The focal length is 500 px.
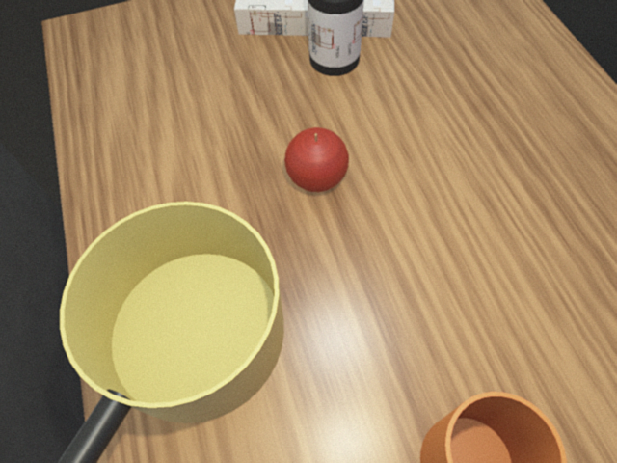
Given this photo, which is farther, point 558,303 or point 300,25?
point 300,25

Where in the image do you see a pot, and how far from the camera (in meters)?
(171, 319), 0.473 meters

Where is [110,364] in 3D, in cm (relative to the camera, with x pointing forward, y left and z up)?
(44.5, 17.7, -11.9)

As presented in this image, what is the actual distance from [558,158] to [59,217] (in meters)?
0.93

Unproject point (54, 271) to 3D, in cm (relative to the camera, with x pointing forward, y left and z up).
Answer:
(91.9, 47.0, -7.4)

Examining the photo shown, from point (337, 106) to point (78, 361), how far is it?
0.40 m

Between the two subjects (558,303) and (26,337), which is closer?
(558,303)

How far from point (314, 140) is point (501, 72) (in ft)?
0.94

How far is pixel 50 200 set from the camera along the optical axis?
3.317 feet

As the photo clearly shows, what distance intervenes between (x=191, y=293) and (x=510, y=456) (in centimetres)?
31.6

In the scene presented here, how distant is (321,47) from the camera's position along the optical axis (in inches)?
23.34

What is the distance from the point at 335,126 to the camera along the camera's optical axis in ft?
1.93

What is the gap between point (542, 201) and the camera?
52.9 cm

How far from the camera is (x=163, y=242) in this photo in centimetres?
47.2

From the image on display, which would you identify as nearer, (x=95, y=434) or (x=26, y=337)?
(x=95, y=434)

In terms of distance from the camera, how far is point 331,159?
495mm

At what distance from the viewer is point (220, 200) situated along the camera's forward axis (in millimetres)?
542

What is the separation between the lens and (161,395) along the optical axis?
0.44m
